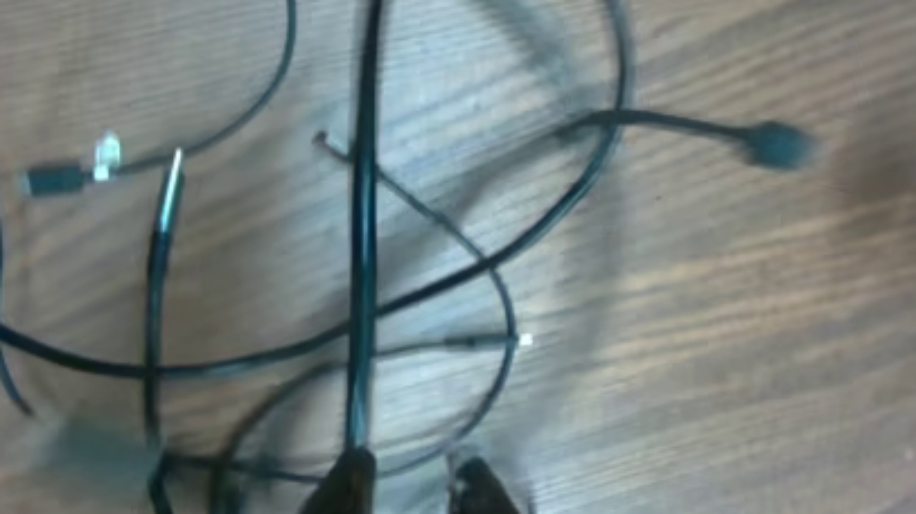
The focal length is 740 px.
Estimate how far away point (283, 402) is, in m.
0.347
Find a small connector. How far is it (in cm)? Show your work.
Location: (55, 179)
Opposite edges: (22, 182), (85, 176)
Apparent size = sqrt((85 - 22)**2 + (182 - 176)**2) = 63 px
Real size ~ 2.7 cm
Depth = focal length * real size / apparent size = 740 * 2.7 / 63 = 31.7 cm
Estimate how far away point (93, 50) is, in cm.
32.7
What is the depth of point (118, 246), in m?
0.332
